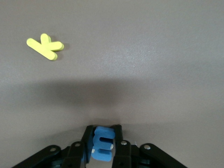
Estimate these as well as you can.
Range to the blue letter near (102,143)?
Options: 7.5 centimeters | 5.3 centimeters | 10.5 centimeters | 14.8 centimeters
14.8 centimeters
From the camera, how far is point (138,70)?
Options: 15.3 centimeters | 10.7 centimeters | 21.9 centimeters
15.3 centimeters
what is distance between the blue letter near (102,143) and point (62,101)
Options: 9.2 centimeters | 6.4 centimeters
6.4 centimeters
